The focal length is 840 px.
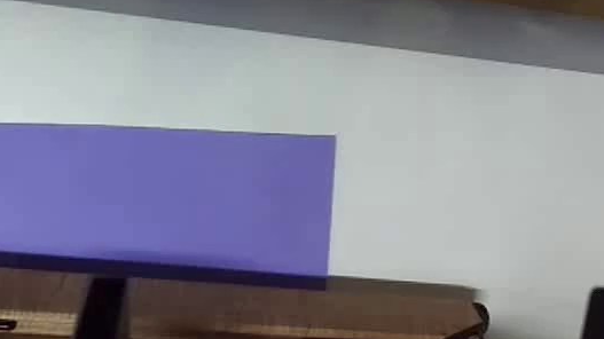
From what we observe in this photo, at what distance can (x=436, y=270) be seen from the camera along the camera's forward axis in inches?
20.94

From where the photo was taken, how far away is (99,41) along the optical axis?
44.1 centimetres

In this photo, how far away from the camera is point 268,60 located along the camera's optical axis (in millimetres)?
475

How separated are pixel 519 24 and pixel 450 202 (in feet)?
0.371

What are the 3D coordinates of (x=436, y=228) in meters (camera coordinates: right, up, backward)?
(0.081, -0.037, -0.528)

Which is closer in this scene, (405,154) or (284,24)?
(284,24)

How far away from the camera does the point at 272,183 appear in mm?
486

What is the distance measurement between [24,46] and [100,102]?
0.160 ft

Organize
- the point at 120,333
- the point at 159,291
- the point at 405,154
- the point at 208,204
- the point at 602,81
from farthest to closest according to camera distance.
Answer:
the point at 602,81 > the point at 405,154 > the point at 208,204 > the point at 159,291 > the point at 120,333

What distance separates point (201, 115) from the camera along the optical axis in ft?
1.529

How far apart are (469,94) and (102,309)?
412mm

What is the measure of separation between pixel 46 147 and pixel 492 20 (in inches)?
10.66

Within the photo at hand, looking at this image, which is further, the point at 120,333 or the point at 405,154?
the point at 405,154

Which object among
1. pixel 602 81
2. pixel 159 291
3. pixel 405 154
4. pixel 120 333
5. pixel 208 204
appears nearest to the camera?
pixel 120 333

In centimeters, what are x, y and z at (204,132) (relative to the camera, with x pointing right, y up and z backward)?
(-5.5, 2.1, -46.8)

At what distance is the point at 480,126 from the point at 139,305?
0.236 metres

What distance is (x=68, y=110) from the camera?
17.33 inches

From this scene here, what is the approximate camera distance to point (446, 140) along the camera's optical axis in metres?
0.521

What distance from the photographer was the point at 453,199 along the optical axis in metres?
0.529

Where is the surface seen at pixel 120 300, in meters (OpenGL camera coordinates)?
(-0.031, -0.022, -0.139)

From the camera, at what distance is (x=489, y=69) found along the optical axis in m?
0.524

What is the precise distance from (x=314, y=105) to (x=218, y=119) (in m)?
0.057

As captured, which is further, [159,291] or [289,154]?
[289,154]
